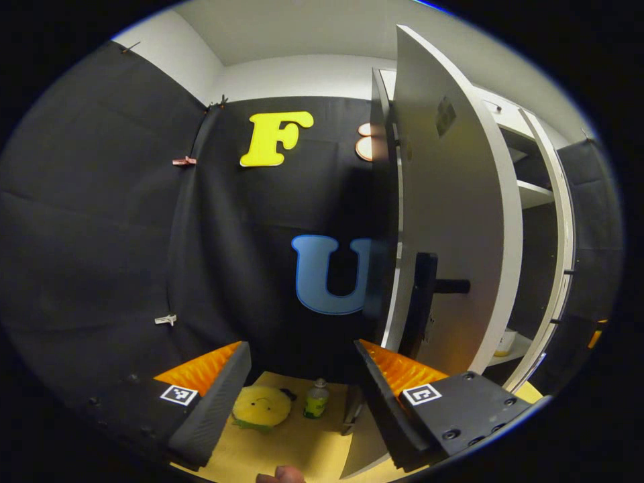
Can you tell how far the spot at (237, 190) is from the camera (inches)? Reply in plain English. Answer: The spot at (237, 190) sits 29.5 inches from the camera.
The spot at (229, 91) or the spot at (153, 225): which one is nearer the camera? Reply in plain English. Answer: Depth-wise, of the spot at (229, 91) and the spot at (153, 225), the nearer is the spot at (153, 225).
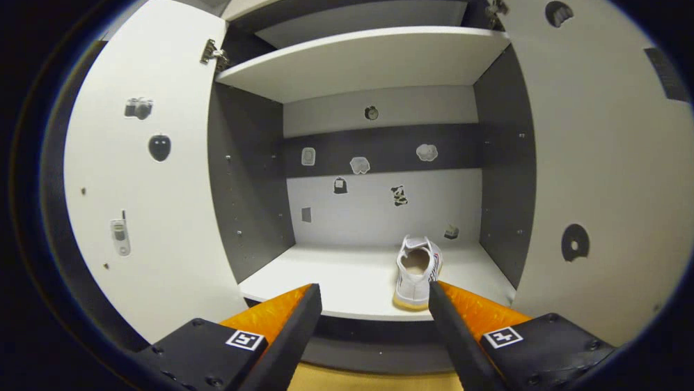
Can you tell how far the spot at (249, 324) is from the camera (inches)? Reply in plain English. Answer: The spot at (249, 324) sits 3.5 inches from the camera.
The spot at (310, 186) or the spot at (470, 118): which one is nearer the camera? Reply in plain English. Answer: Depth-wise, of the spot at (310, 186) and the spot at (470, 118), the nearer is the spot at (470, 118).
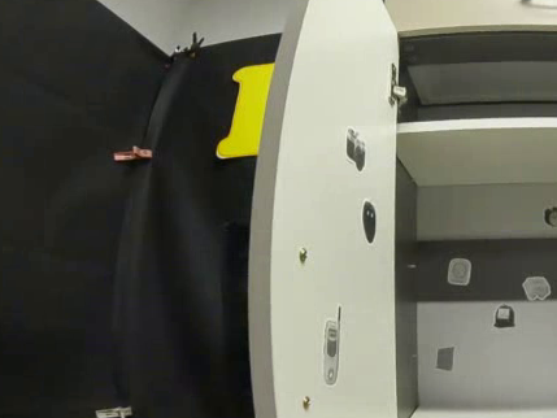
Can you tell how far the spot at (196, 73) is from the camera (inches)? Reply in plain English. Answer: The spot at (196, 73) sits 47.1 inches from the camera.
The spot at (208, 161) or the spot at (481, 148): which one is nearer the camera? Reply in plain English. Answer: Depth-wise, of the spot at (208, 161) and the spot at (481, 148), the nearer is the spot at (481, 148).
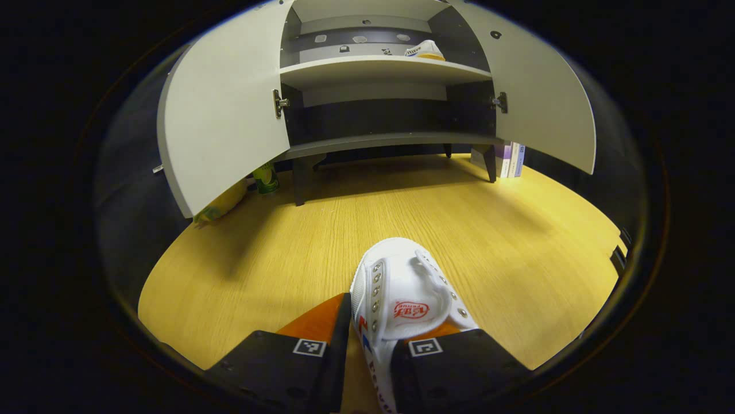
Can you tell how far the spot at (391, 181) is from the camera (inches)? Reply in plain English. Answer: The spot at (391, 181) sits 17.4 inches from the camera.
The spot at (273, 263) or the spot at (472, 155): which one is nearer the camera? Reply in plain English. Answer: Depth-wise, of the spot at (273, 263) and the spot at (472, 155), the nearer is the spot at (273, 263).
